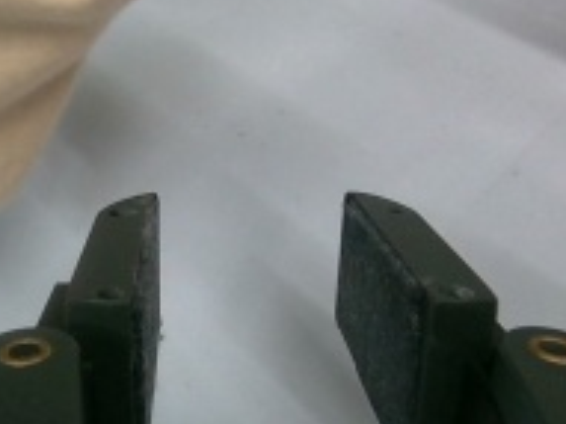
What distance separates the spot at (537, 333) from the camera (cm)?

The camera is 7.5 cm from the spot at (537, 333).

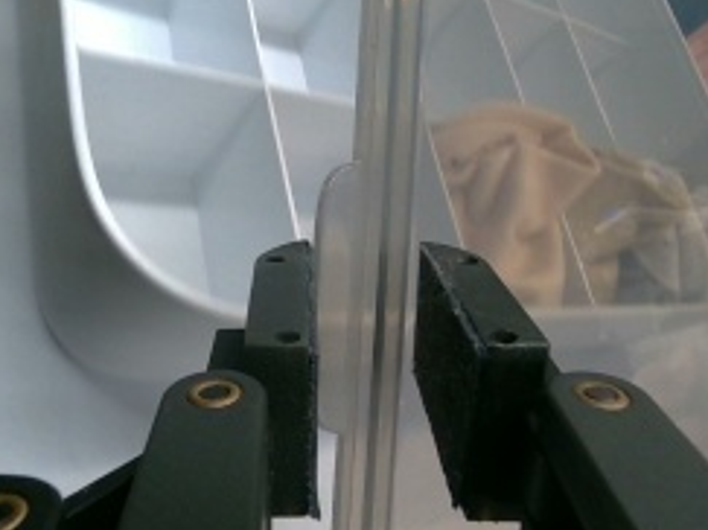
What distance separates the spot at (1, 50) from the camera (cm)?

The camera is 20.2 cm from the spot at (1, 50).

